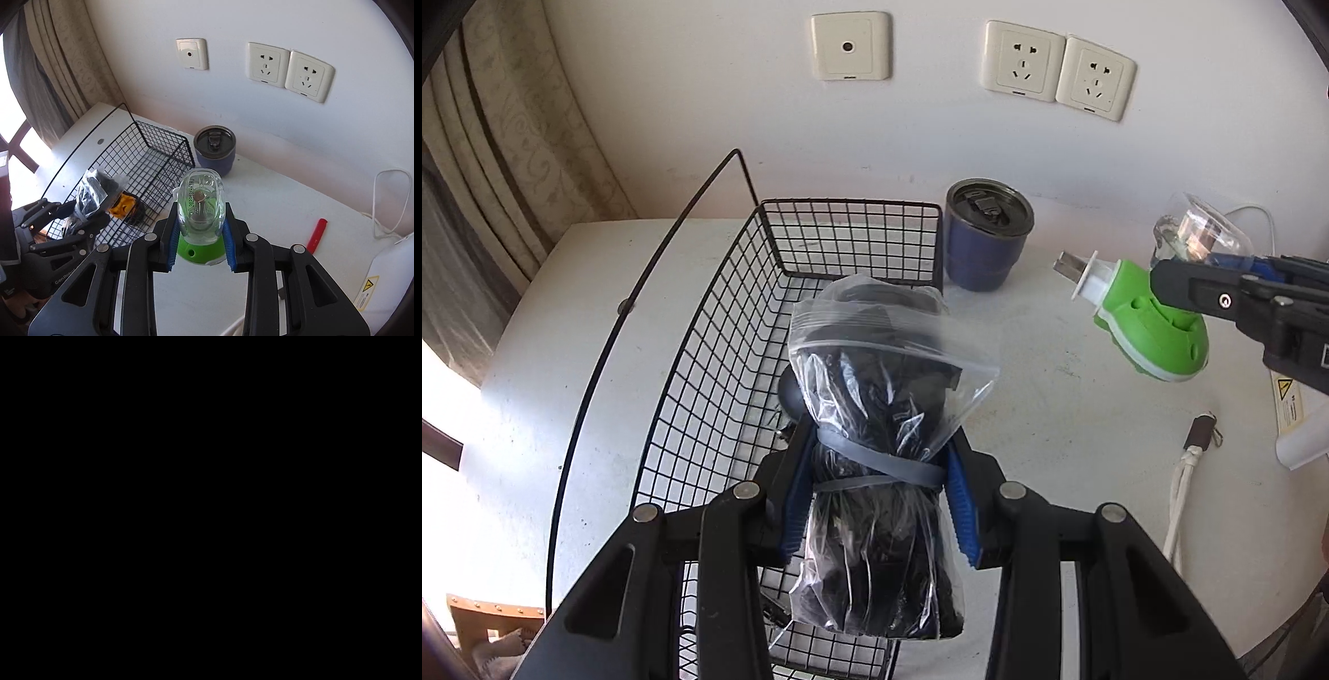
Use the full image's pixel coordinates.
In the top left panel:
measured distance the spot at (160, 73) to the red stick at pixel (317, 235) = 58.7 centimeters.
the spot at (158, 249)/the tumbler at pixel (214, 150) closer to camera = The spot at (158, 249).
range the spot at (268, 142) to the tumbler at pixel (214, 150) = 21.5 centimeters.
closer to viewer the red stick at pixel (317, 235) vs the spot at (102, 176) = The spot at (102, 176).
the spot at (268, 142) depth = 40.3 centimeters.
